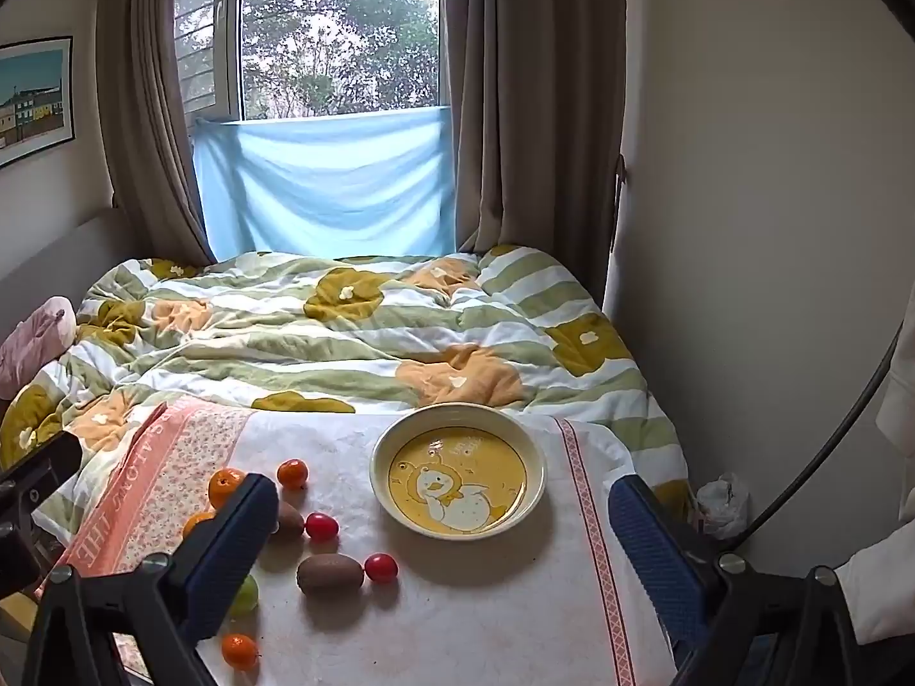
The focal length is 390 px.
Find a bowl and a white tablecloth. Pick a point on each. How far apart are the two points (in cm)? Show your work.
Bowl: pixel (537, 464), depth ≈ 43.4 cm
White tablecloth: pixel (473, 634), depth ≈ 30.2 cm
Offset across the image ≈ 15.7 cm
Depth offset = 43.4 - 30.2 = 13.2 cm
Distance = sqrt(offset across the image^2 + depth offset^2) = sqrt(15.7^2 + 13.2^2) = 20.5 cm
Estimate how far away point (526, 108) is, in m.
1.05
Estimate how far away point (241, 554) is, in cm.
8.1
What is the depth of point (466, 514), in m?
0.41
